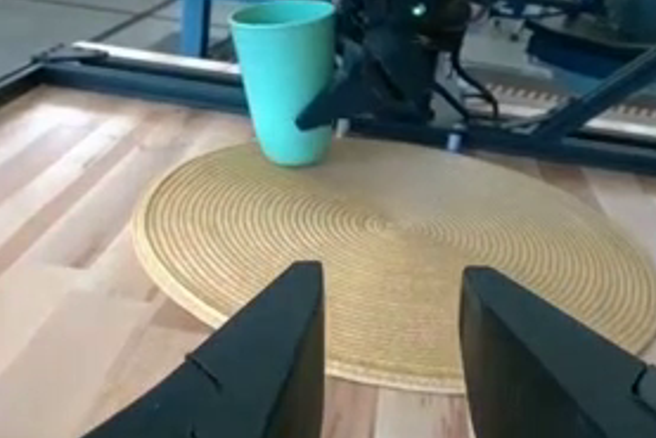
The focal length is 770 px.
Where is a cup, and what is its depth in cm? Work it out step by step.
Position in the image: (292, 62)
Endpoints: (283, 1), (283, 164)
Size in pixels = 164 - 1 = 163 px
Actual size ≈ 14.4 cm
Distance = focal length · actual size / size in pixels = 770 · 14.4 / 163 = 68.0 cm
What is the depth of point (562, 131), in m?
0.833
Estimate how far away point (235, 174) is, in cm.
67.1
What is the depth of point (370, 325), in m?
0.472
